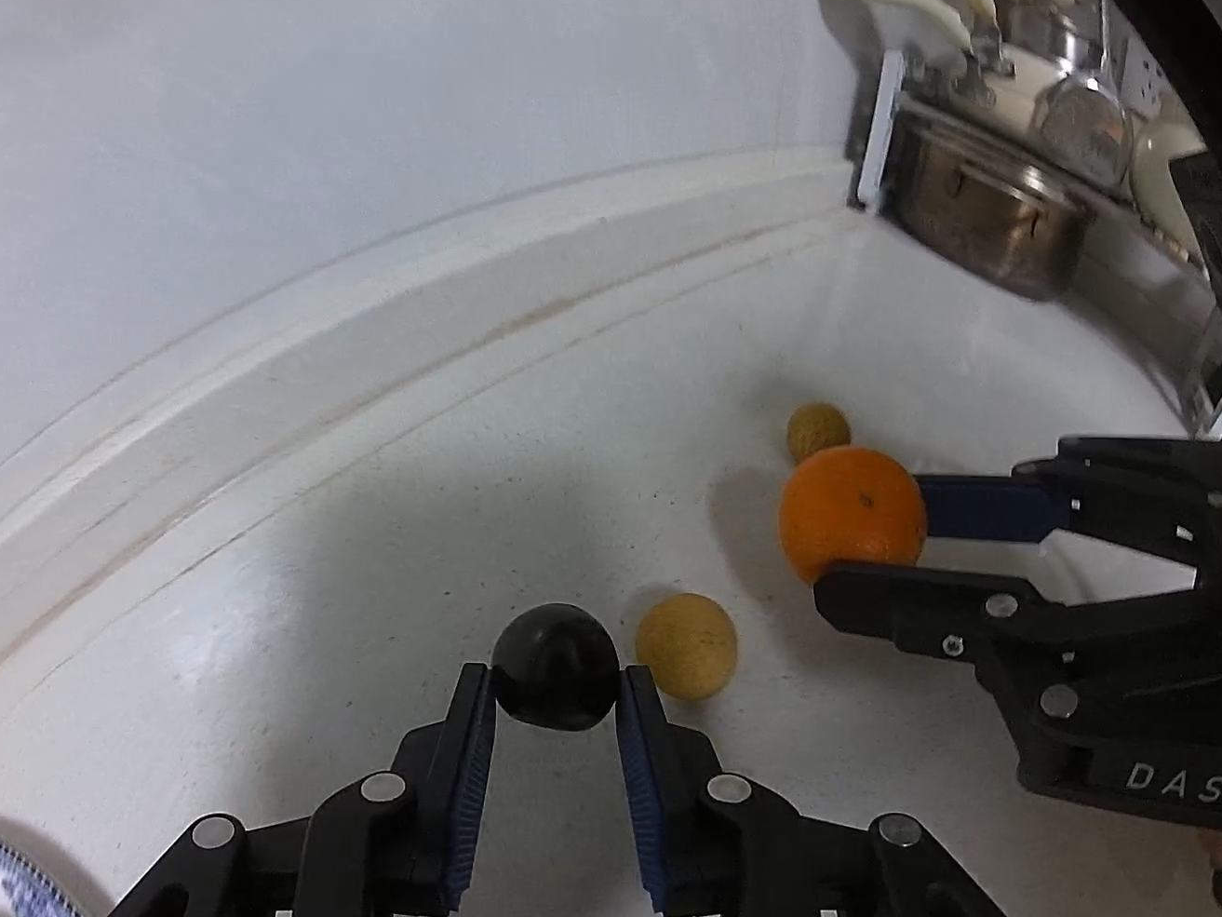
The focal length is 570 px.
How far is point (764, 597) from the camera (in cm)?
17.6
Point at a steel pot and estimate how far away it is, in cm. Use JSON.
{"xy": [977, 200], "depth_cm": 30.3}
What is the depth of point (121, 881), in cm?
11.4
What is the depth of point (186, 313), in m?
0.168
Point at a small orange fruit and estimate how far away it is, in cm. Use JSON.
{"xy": [852, 503], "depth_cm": 12.7}
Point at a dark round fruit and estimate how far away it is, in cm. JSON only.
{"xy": [553, 658], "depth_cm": 11.5}
